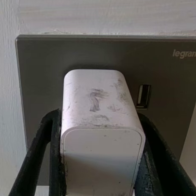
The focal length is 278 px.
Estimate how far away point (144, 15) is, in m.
0.12
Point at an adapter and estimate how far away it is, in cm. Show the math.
Pixel: (102, 145)
Edges: (60, 148), (143, 148)
Span in pixels = 143 - 60 = 83 px
Actual span ~ 2.9 cm
Depth = focal length * actual span / span in pixels = 278 * 2.9 / 83 = 9.7 cm
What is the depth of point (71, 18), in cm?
12.7
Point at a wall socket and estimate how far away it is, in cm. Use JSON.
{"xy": [164, 69], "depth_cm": 13.1}
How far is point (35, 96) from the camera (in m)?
0.14
